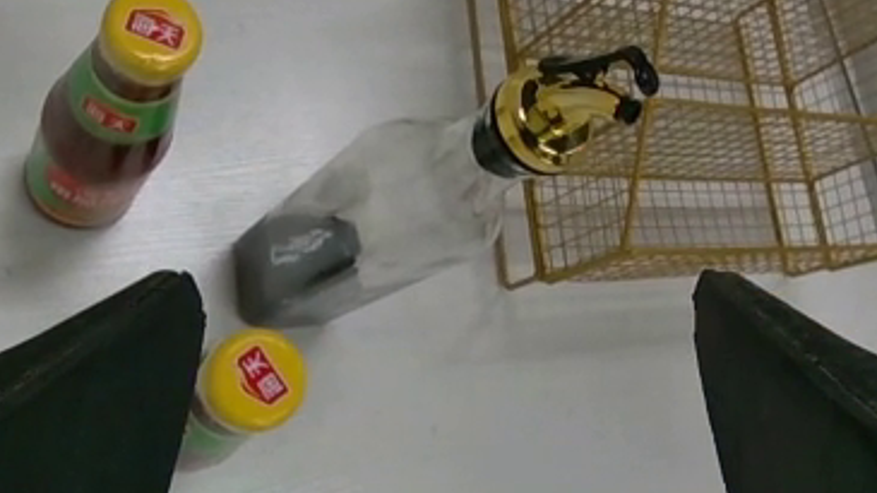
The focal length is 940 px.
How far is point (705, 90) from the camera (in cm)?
71.8
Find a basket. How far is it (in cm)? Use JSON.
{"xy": [789, 150], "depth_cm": 74.8}
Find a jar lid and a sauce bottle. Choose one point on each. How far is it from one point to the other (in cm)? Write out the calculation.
Jar lid: pixel (152, 32), depth ≈ 31.6 cm
Sauce bottle: pixel (109, 114), depth ≈ 34.7 cm
Offset in the image plane ≈ 3.7 cm
Depth offset = 34.7 − 31.6 = 3.1 cm
Total distance = √(offset in the image plane² + depth offset²) = √(3.7² + 3.1²) = 4.8 cm
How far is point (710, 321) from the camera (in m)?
0.139
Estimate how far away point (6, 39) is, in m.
0.474
